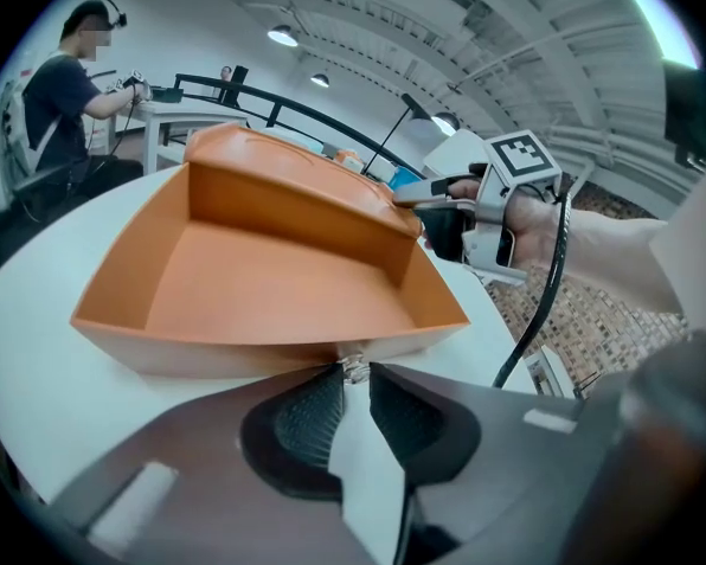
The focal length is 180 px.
**Question:** Where in the image can you see the raised lid?
**Answer:** (297, 181)

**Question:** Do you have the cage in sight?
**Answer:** no

